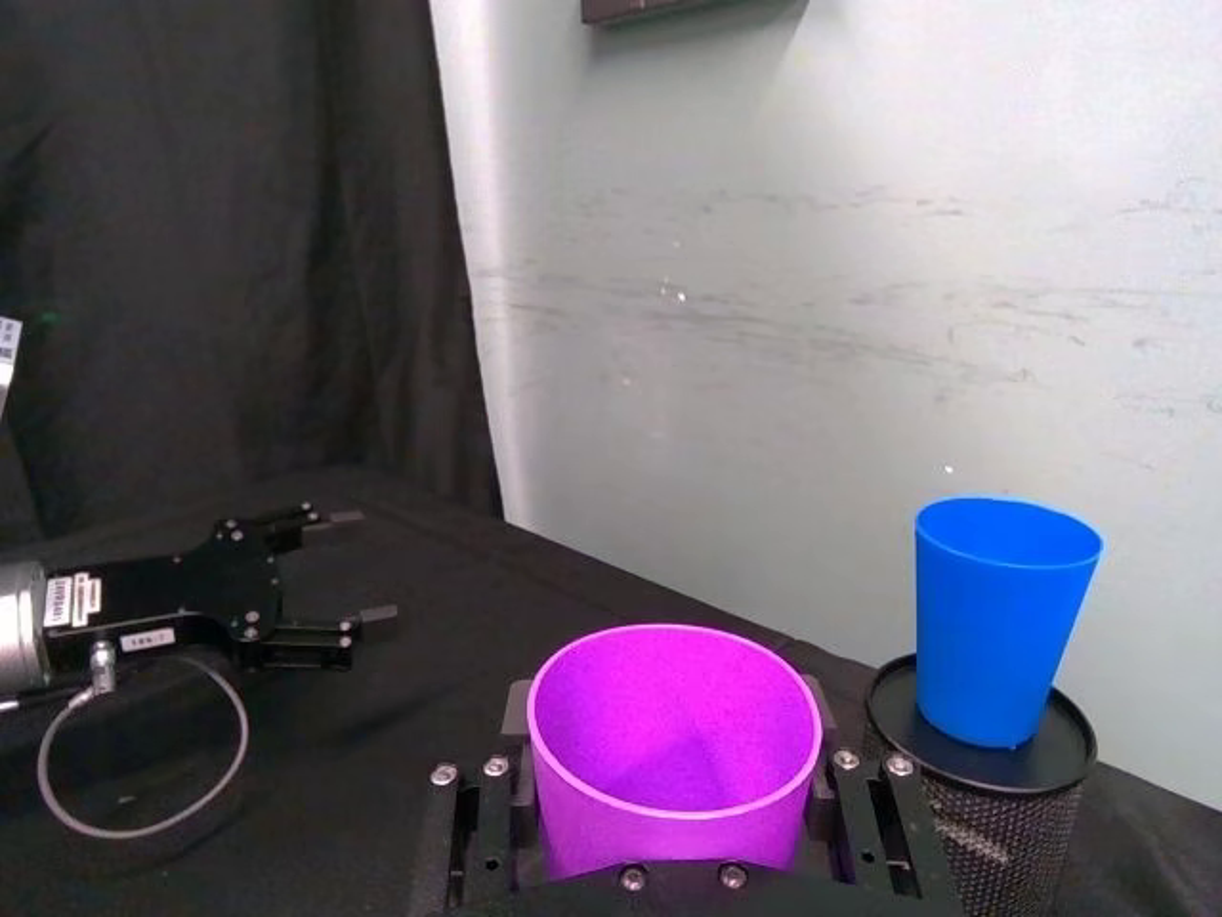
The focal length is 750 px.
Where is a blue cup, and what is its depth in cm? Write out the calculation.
Position in the image: (986, 663)
Opposite edges: (1009, 501), (1009, 746)
Apparent size = 746 - 501 = 245 px
Actual size ~ 9.4 cm
Distance = focal length * actual size / apparent size = 750 * 9.4 / 245 = 28.8 cm
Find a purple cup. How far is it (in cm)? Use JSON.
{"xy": [676, 734], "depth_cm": 16.5}
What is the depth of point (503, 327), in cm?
109.2
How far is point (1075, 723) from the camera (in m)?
0.29
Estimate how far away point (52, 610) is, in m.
0.33
